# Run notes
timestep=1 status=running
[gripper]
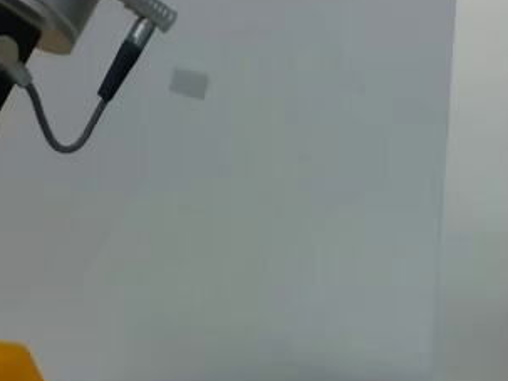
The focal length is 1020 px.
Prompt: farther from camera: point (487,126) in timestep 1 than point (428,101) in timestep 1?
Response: Yes

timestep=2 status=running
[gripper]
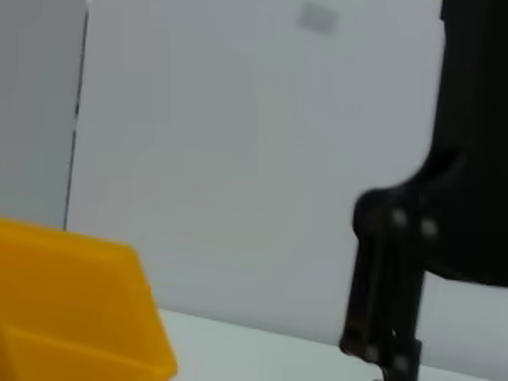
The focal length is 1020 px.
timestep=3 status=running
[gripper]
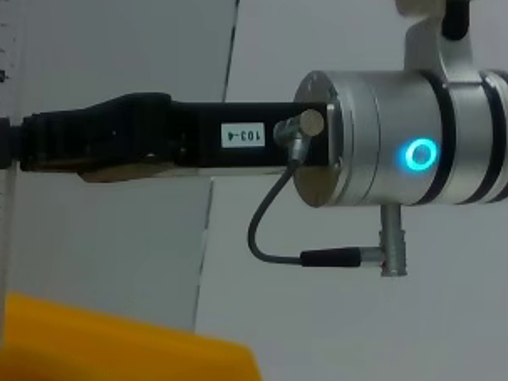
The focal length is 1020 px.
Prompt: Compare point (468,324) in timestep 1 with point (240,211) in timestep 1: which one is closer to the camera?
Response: Point (240,211) in timestep 1

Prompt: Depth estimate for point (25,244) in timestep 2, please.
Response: Approx. 55.6 centimeters

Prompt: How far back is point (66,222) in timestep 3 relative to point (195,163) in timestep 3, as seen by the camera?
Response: Approx. 29.0 centimeters

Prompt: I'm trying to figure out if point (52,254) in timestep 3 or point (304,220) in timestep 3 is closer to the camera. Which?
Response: Point (52,254) in timestep 3

